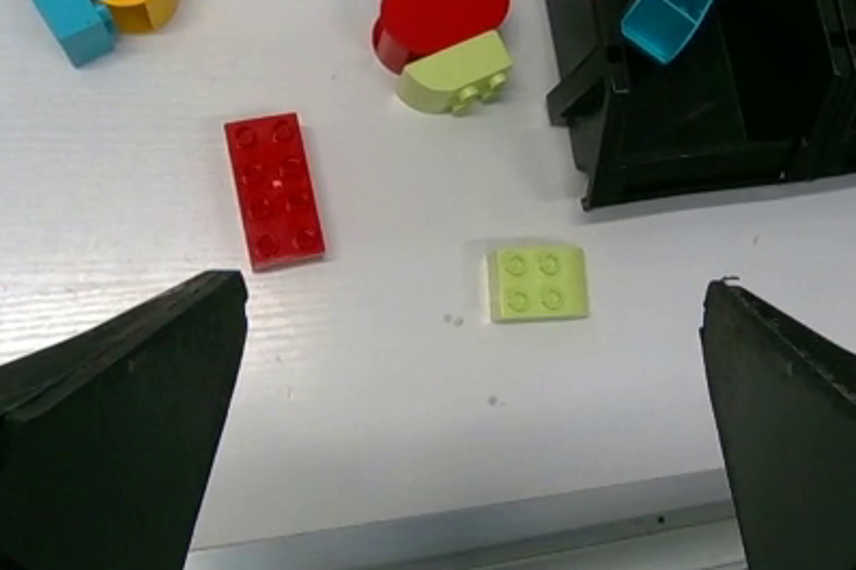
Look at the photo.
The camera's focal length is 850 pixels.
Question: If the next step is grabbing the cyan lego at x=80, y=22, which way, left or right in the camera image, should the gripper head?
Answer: left

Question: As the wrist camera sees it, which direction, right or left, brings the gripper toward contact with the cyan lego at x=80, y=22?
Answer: left

